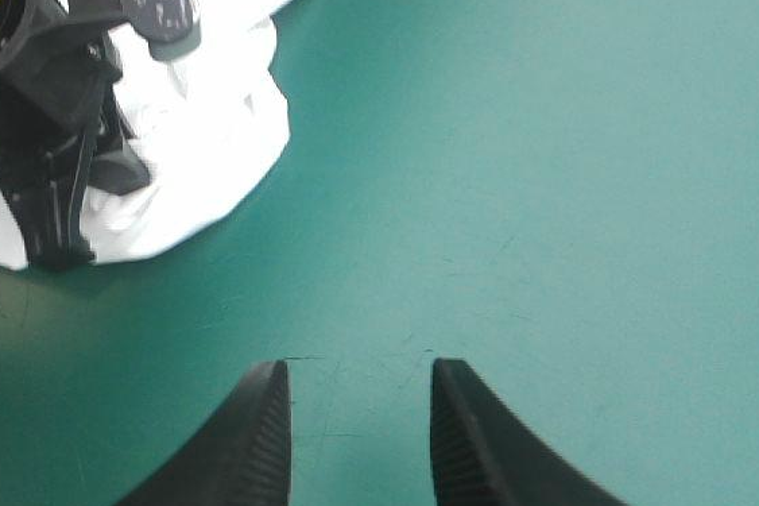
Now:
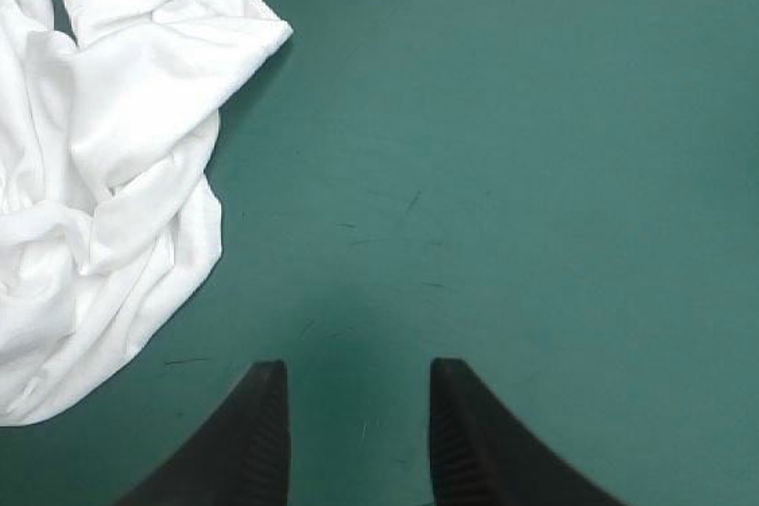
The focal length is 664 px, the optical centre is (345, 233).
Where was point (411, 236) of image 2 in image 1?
[502, 274]
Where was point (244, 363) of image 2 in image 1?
[351, 365]
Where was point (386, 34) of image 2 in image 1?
[491, 109]
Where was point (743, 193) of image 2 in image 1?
out of view
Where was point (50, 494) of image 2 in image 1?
hidden
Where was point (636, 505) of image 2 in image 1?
out of view
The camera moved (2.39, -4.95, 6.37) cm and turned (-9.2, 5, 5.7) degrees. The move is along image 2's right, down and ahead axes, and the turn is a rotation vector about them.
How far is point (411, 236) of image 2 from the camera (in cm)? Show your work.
Match in image 1: (502, 274)
Lens distortion: small
With the camera's turn undone = (502, 274) rotated by (9.2, -5, -5.7) degrees = (440, 155)
Shift in y = 155 - 236 = -81 px
Pixels from centre = 155 - 233 = -78 px
Depth = (focal length × move down - pixels from centre × move ahead) / shift = (664 × (-4.95) - (-78) × 6.37) / (-81) = (-3286.8 - (-496.86)) / (-81) = -2789.94 / (-81) = 34.4 cm
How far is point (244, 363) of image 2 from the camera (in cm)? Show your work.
Match in image 1: (351, 365)
Lens distortion: small
With the camera's turn undone = (351, 365) rotated by (9.2, -5, -5.7) degrees = (301, 259)
Shift in y = 259 - 363 = -104 px
Pixels from centre = 259 - 233 = 26 px
Depth = (focal length × move down - pixels from centre × move ahead) / shift = (664 × (-4.95) - 26 × 6.37) / (-104) = (-3286.8 - 165.62) / (-104) = -3452.42 / (-104) = 33.2 cm
